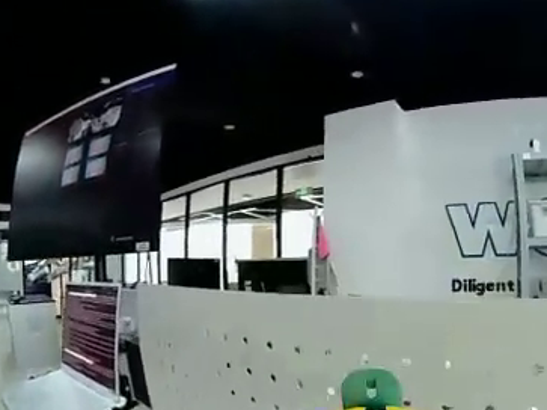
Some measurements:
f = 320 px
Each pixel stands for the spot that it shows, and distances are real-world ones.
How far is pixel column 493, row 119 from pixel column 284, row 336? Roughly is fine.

9 ft

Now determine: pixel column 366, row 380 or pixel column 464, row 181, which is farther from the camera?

Pixel column 464, row 181

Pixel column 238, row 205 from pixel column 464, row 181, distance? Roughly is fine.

10 ft

